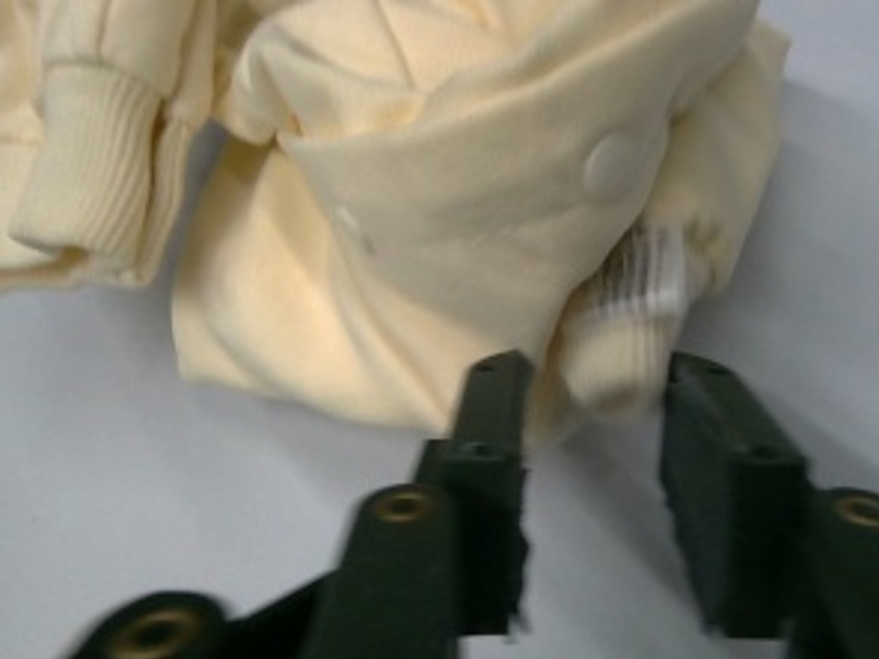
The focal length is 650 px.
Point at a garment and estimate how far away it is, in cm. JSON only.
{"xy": [467, 135], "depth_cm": 8.4}
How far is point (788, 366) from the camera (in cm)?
13.6
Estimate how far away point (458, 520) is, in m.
0.072
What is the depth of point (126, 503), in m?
0.162
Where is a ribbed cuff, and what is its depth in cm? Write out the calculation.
Pixel: (87, 188)
Edge pixels: (72, 248), (115, 72)
Span in the image = sqrt((115 - 72)^2 + (248 - 72)^2) = 181 px
Real span: about 3.3 cm
Depth = focal length * real span / span in the image = 650 * 3.3 / 181 = 11.9 cm
